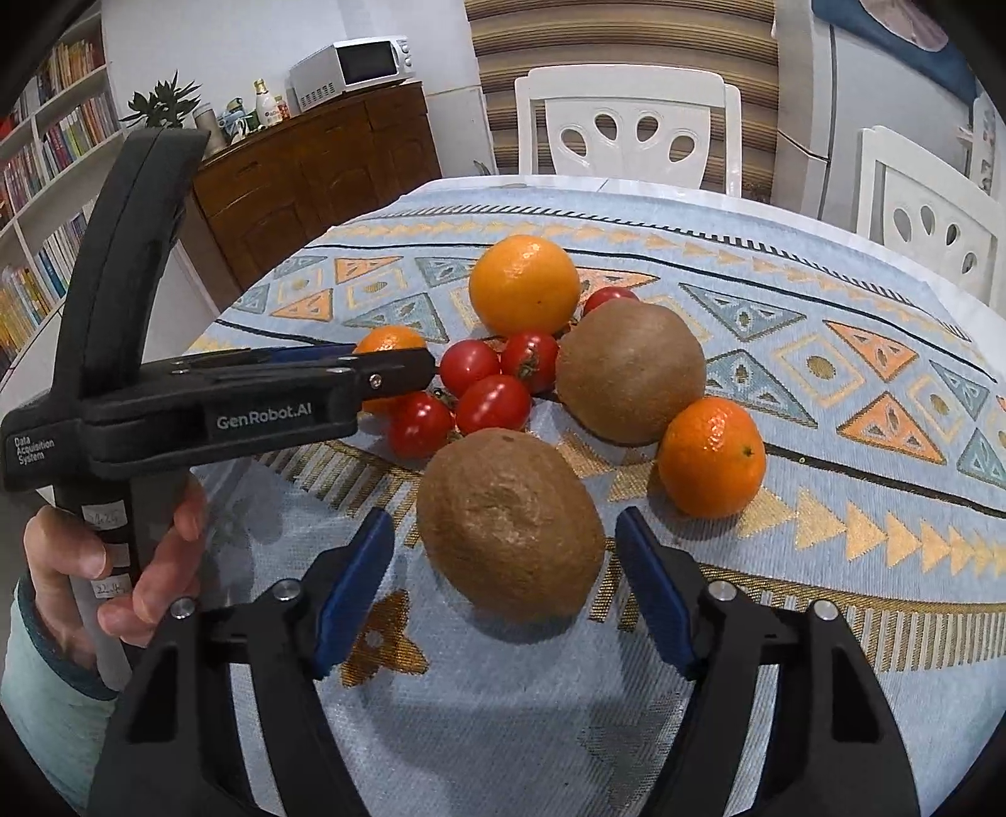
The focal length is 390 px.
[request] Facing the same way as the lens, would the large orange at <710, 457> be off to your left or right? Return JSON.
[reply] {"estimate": "right"}
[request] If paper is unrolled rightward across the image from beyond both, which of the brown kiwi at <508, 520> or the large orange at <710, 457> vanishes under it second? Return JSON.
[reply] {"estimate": "the large orange"}
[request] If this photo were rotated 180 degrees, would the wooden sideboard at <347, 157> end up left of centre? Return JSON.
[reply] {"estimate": "no"}
